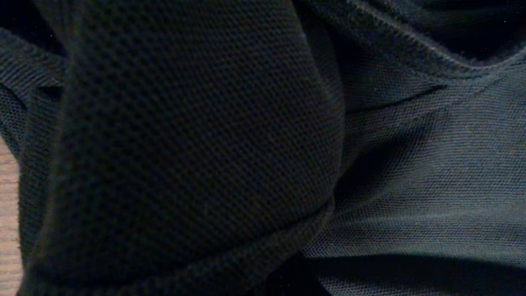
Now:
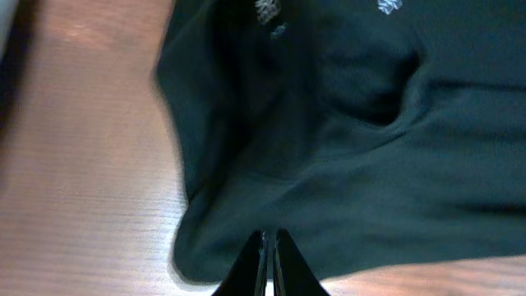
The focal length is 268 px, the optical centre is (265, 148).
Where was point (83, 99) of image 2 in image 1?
out of view
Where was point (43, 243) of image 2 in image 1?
out of view
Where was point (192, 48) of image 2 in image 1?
out of view
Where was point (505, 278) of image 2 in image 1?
out of view
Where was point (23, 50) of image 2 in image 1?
out of view
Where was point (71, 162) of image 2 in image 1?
out of view
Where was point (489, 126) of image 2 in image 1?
out of view
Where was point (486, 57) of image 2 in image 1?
out of view
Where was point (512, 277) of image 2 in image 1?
out of view
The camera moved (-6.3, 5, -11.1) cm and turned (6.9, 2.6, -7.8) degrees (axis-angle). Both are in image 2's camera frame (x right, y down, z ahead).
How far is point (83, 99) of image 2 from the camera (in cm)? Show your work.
Same point in image 1: out of view, so can't triangulate
Depth by eye ≈ 18.4 cm
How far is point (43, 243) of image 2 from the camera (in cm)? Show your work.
Same point in image 1: out of view, so can't triangulate
Depth by eye ≈ 18.5 cm
